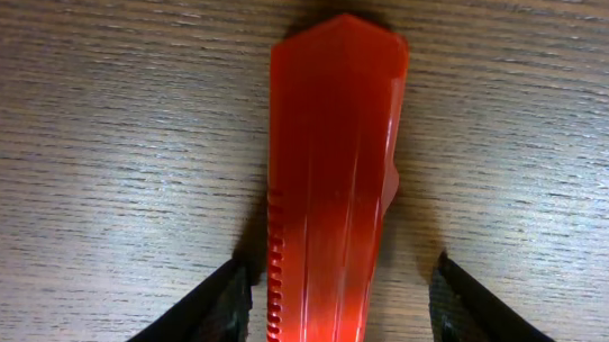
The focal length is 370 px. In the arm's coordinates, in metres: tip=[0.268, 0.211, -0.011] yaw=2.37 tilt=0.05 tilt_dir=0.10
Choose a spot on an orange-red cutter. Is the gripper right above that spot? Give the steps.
Orange-red cutter: at (338, 65)
Going straight down, the gripper lands at: (340, 275)
Error right in the picture ~ 0.000 m
Error up in the picture ~ 0.057 m
Picture right, in the arm's axes = (cos(yaw), sin(yaw)) = (cos(2.37), sin(2.37)) = (-0.717, 0.697)
Picture up, in the arm's axes = (-sin(yaw), cos(yaw)) = (-0.697, -0.717)
Move = error right * picture right + error up * picture up = 0.000 * (-0.717, 0.697) + 0.057 * (-0.697, -0.717) = (-0.040, -0.041) m
New position = tip + move = (0.268, 0.211) + (-0.040, -0.041) = (0.228, 0.170) m
Length of the move = sqrt((-0.040)**2 + (-0.041)**2) = 0.057 m
Lined up (within 0.02 m)? 0.057 >= 0.02, so no
